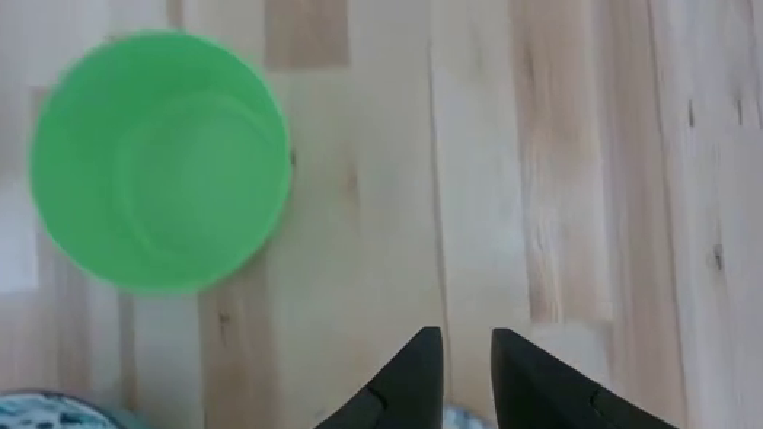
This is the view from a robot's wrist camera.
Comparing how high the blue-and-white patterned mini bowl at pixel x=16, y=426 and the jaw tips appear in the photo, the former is lower.
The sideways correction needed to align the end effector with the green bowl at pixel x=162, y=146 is 14.9cm to the left.
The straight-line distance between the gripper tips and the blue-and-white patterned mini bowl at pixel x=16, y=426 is 21.7cm.
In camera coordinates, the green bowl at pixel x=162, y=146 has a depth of 24.9cm.
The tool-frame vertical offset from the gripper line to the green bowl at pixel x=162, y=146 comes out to 2.8cm up.
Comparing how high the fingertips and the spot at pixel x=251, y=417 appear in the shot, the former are higher.
